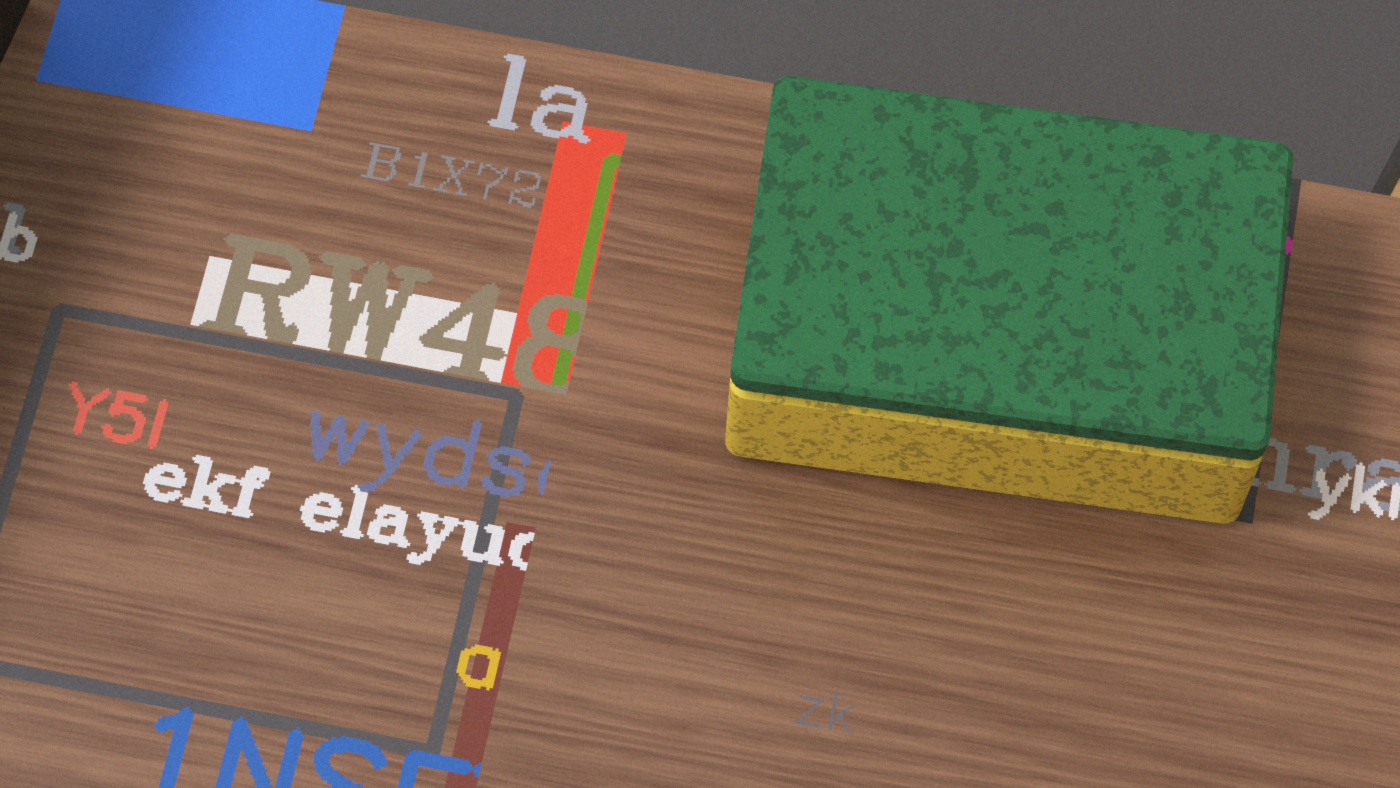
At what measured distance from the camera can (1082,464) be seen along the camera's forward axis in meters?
0.59

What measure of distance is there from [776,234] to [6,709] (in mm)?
144

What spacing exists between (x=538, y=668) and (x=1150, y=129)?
0.432 feet

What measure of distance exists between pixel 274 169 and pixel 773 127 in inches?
3.54

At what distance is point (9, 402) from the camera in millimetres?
613

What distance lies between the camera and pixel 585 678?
0.60 m

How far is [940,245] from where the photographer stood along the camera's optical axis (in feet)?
1.95

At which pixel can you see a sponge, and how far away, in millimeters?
[1011, 300], 589 millimeters

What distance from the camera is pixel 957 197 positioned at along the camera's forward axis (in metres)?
0.60

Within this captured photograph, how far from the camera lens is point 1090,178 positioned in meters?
0.60

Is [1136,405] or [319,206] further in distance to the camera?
[319,206]

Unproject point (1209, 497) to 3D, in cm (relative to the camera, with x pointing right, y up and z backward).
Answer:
(8.2, -1.7, -59.9)

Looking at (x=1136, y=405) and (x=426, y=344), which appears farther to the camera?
(x=426, y=344)

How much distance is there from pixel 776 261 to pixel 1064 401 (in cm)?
5.1

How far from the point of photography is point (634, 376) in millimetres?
618

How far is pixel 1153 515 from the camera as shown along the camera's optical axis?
61.0 cm

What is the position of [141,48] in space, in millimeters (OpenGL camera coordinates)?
(-96, 60, -642)
